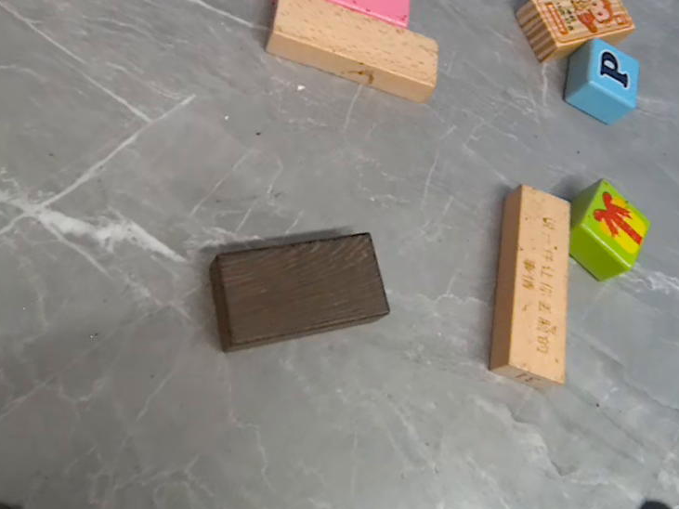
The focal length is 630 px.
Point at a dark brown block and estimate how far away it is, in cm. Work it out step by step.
Pixel: (304, 288)
Opposite edges: (215, 304), (379, 271)
Size in pixels = √((379 - 215)² + (304 - 271)²) = 167 px
Actual size ≈ 6.0 cm
Distance = focal length · actual size / size in pixels = 630 · 6.0 / 167 = 22.6 cm
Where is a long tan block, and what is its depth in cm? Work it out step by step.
Pixel: (322, 36)
Opposite edges: (275, 19), (436, 72)
Size in pixels = √((436 - 275)² + (72 - 19)²) = 169 px
Actual size ≈ 7.4 cm
Distance = focal length · actual size / size in pixels = 630 · 7.4 / 169 = 27.6 cm
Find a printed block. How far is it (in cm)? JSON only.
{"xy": [607, 222], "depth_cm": 27.1}
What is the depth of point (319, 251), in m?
0.227
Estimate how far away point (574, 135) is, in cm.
31.2
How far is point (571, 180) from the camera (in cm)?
30.0
